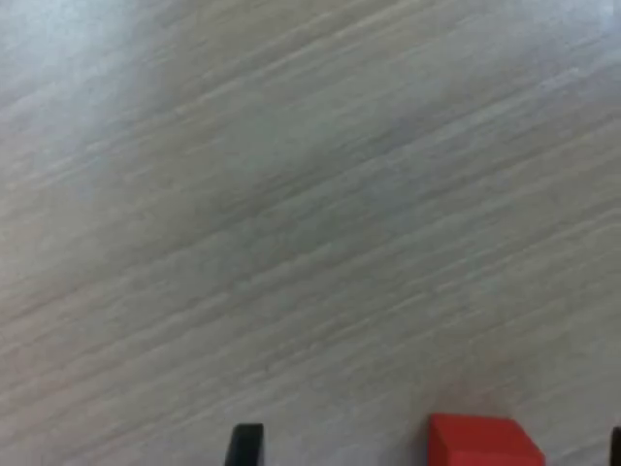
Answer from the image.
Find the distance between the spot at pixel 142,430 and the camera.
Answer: roughly 18.0 cm
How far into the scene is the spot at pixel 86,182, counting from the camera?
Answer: roughly 17.2 cm
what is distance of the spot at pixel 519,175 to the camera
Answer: roughly 17.1 cm
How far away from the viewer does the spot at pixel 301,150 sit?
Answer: roughly 17.1 cm
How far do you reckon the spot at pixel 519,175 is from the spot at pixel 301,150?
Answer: roughly 6.3 cm
